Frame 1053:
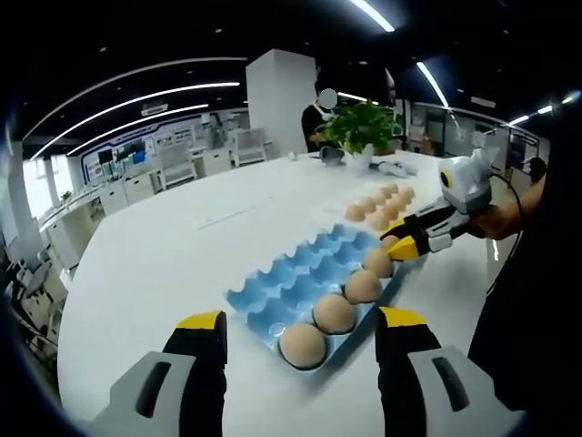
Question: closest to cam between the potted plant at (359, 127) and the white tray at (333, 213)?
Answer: Closer: the white tray

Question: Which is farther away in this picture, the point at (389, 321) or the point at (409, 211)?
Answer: Farther: the point at (409, 211)

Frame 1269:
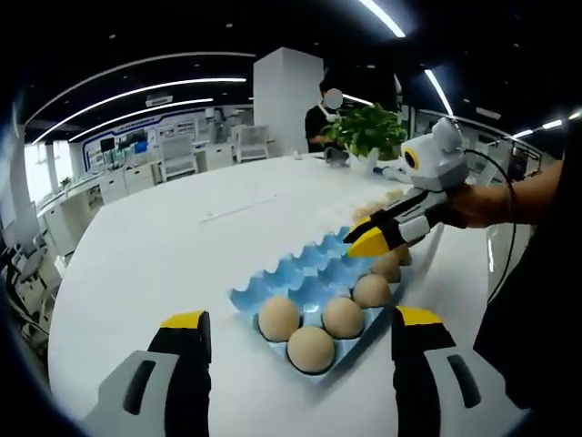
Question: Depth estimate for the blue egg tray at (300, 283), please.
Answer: The camera is 8.9 inches from the blue egg tray at (300, 283).

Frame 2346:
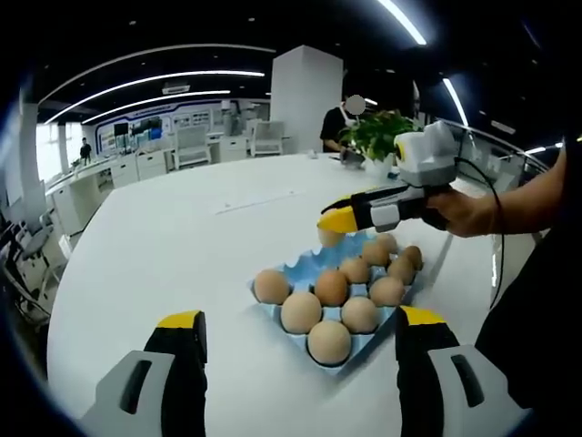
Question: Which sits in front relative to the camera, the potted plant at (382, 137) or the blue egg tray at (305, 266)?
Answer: It looks like the blue egg tray is nearer.

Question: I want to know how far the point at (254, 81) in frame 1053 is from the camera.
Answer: Approximately 120.4 inches.

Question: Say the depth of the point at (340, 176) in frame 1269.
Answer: The point at (340, 176) in frame 1269 sits about 31.1 inches away.

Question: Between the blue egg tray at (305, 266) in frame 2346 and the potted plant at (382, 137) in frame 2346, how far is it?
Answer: ~27.7 inches

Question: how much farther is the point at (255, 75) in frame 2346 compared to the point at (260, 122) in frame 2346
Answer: The gap is 64.9 inches.

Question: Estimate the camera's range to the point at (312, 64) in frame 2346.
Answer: Somewhere near 100.5 inches.

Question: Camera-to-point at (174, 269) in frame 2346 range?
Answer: I'd estimate 10.5 inches.

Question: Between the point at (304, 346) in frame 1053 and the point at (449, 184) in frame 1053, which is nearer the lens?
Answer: The point at (304, 346) in frame 1053 is in front.

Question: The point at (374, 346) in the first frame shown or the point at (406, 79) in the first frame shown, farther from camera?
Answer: It would be the point at (406, 79) in the first frame shown.

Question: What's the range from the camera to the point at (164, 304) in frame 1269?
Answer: It's roughly 8.4 inches from the lens.

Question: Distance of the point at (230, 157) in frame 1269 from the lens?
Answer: Looks like 99.8 inches.

